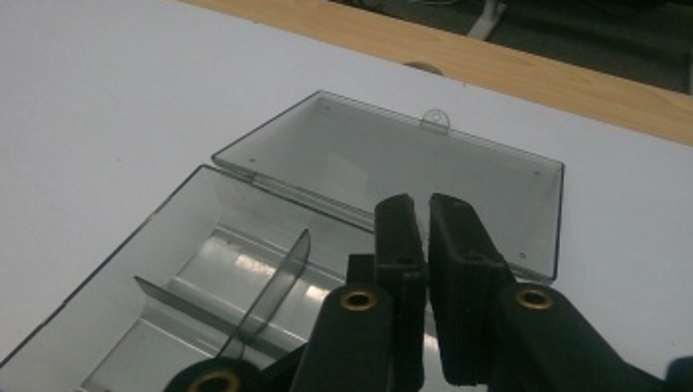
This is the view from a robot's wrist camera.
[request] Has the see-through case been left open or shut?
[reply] It has been left open.
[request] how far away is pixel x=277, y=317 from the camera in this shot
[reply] 8.6 inches.
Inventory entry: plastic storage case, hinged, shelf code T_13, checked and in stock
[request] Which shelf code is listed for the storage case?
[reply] T_13
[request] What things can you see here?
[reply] A clear plastic box, black gripper fingers and a table
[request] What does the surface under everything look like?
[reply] A white tabletop with a wood-coloured edge
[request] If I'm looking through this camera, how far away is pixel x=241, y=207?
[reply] 9.7 inches.
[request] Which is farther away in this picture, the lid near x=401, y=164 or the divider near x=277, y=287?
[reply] The lid.
